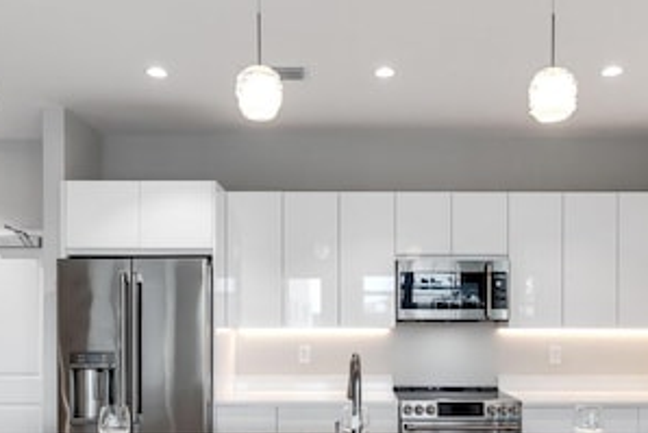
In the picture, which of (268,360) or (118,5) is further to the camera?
(268,360)

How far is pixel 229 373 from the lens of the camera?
164 inches

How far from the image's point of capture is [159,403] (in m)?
3.68

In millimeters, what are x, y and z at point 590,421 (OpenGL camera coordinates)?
(763, -585, -1742)

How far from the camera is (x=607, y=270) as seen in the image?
4228 millimetres

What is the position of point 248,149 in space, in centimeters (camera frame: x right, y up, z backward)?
(-52, 45, -472)

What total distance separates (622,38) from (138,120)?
294 cm

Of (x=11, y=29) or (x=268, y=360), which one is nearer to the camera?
(x=11, y=29)

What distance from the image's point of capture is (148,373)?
3.71m

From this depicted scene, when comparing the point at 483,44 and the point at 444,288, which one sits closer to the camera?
the point at 483,44

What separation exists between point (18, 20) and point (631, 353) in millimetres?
4183

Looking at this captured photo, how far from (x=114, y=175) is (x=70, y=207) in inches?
28.5

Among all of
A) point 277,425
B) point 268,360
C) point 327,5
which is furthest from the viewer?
point 268,360

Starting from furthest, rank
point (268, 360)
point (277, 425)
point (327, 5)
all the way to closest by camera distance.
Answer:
point (268, 360) → point (277, 425) → point (327, 5)

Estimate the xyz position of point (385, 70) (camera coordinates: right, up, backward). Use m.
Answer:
(0.33, 0.74, -3.54)

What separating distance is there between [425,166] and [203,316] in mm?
1954

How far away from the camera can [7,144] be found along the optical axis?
493cm

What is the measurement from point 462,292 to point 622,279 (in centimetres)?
110

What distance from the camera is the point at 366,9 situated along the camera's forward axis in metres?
2.88

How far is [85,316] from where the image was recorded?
377 centimetres

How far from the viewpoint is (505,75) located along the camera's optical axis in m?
3.56

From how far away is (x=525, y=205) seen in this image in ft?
14.1

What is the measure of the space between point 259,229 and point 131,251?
0.83 m
